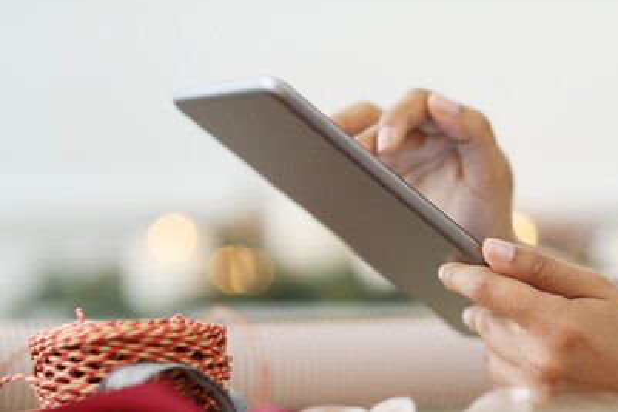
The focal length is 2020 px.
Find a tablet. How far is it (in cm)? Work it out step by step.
Pixel: (338, 184)
Opposite edges: (208, 85), (467, 301)
Size in pixels = √((467 - 208)² + (301 - 85)²) = 337 px
True size ≈ 21.1 cm
Depth = focal length × true size / size in pixels = 2020 × 21.1 / 337 = 126.5 cm
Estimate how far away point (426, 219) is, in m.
1.223
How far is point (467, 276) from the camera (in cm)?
127.2
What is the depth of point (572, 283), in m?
1.286
